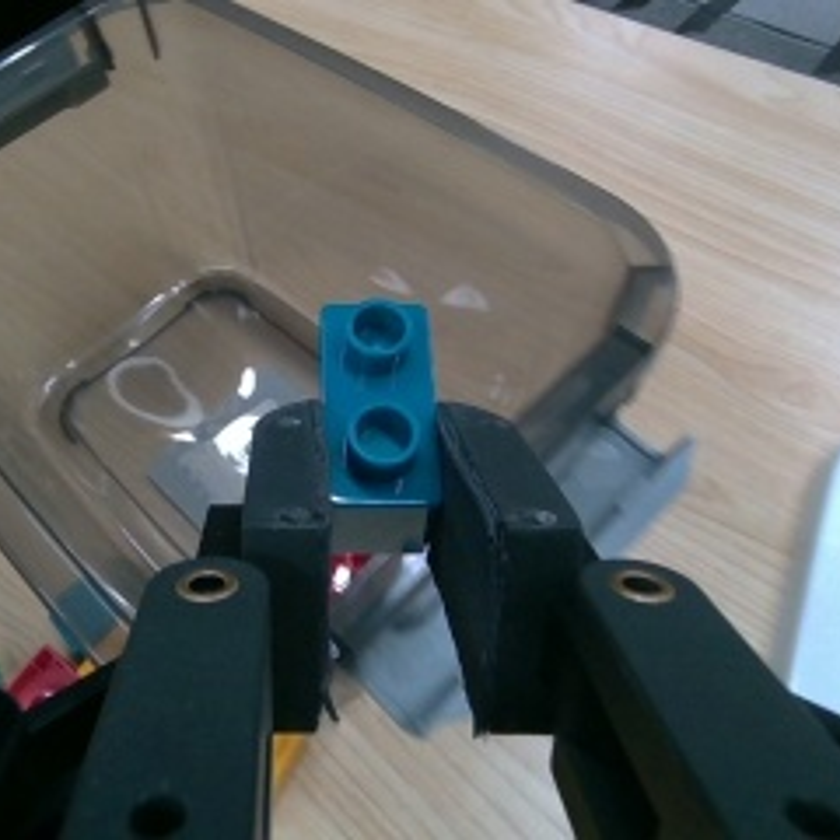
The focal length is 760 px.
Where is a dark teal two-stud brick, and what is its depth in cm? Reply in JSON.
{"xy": [376, 425], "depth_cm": 10.5}
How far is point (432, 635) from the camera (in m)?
0.164
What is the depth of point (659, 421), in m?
0.299
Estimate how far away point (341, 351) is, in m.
0.118
